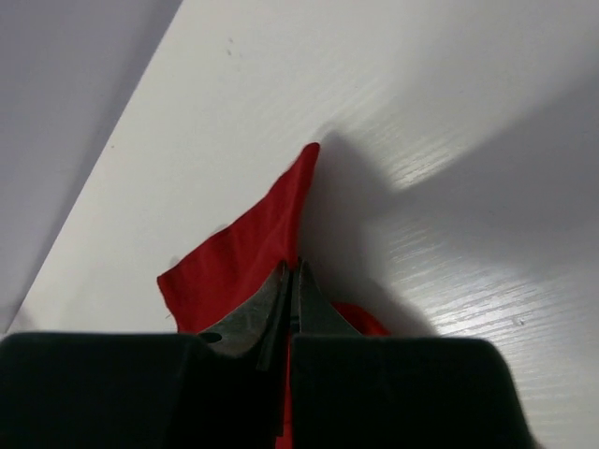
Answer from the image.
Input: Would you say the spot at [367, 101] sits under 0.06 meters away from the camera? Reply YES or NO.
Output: NO
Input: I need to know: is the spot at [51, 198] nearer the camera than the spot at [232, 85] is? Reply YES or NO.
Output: NO
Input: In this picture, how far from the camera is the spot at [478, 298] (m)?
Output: 0.145
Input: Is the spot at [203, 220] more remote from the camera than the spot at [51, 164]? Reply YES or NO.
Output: NO
